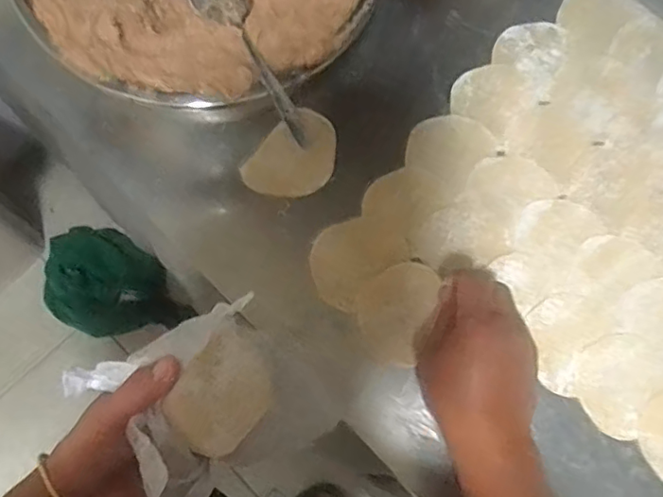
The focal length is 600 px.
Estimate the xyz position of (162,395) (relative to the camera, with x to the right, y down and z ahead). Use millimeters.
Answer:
(-112, 97, 388)

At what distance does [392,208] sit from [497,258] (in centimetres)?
10.1

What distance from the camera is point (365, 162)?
543 mm

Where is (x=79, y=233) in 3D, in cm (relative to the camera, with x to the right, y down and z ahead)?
(-54.4, -3.2, 126.0)

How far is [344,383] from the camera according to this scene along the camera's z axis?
1.635 feet

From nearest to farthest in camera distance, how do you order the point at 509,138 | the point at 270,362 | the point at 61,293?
1. the point at 270,362
2. the point at 509,138
3. the point at 61,293

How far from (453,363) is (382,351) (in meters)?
0.082

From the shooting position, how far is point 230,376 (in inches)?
16.89

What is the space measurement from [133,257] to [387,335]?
0.872m

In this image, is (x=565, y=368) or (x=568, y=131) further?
(x=568, y=131)

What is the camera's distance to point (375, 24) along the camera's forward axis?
0.569 m

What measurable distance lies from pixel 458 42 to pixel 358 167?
16.1cm

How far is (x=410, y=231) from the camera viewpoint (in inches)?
20.78

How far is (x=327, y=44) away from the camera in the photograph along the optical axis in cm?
42.6

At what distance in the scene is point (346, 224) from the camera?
1.733 feet

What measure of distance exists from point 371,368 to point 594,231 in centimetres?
23.5

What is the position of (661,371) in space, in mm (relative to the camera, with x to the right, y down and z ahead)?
(277, 104, 519)

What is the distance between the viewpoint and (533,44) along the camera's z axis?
583 millimetres

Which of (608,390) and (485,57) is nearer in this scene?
(608,390)

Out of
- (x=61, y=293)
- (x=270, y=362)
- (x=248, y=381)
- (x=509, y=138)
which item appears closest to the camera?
(x=248, y=381)

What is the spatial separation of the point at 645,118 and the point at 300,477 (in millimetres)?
967

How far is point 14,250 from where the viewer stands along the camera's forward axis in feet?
4.132
